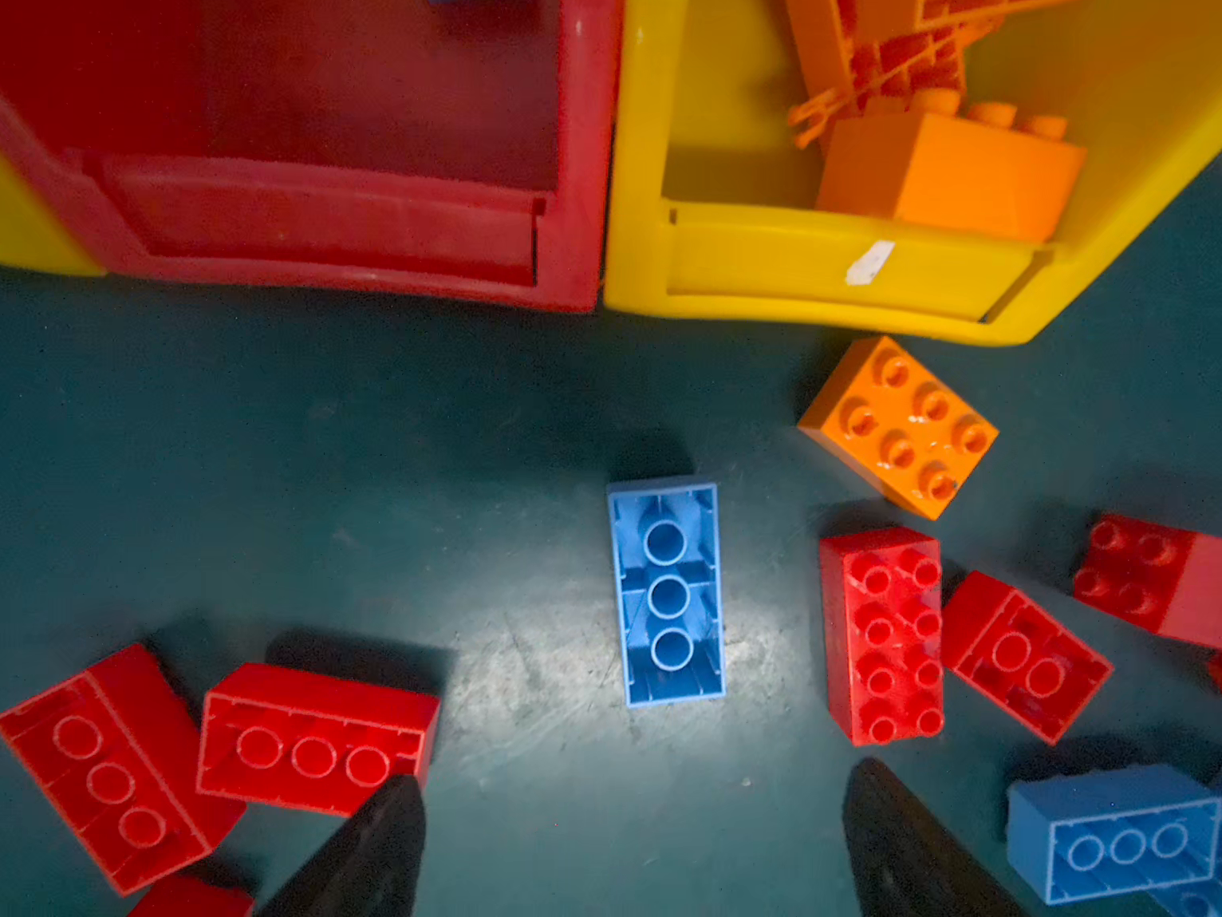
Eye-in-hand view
Operator: If the square red brick at (x=1024, y=656) and the blue brick at (x=668, y=594) swapped places, on which side of the blue brick at (x=668, y=594) would the square red brick at (x=1024, y=656) then be in the image, right or left?
Robot: Left
Operator: Scanning sideways across the image, starting from which edge, right or left, would the long red brick at (x=884, y=634) turn up later?
Robot: Left
Operator: If you stood facing the lens, would the blue brick at (x=668, y=594) be on your right compared to the square red brick at (x=1024, y=656)?
Robot: Yes
Operator: With y measured upward from the image's bottom edge, is the y of the square red brick at (x=1024, y=656) less than the y of the orange brick at (x=896, y=423)?
Robot: Yes
Operator: If the orange brick at (x=896, y=423) were pushed to the right in the image, would it end up nearer the photo's centre?
Robot: No
